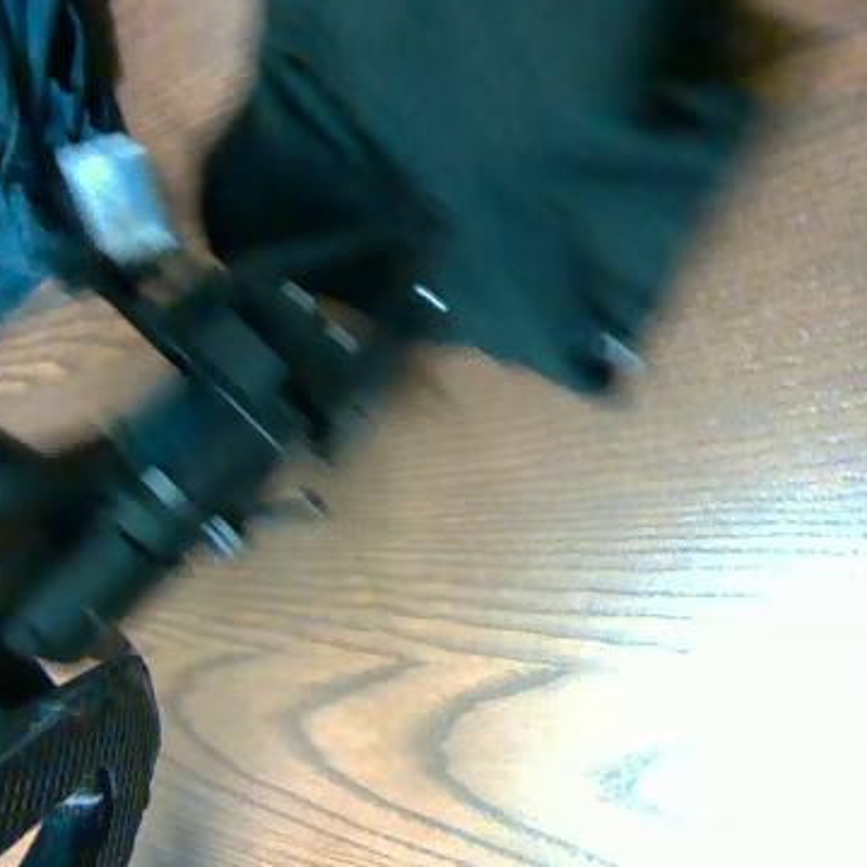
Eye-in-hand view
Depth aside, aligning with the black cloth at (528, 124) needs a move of 0.4 cm to the left and 5.5 cm up.
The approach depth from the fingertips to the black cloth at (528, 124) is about 22.4 cm.
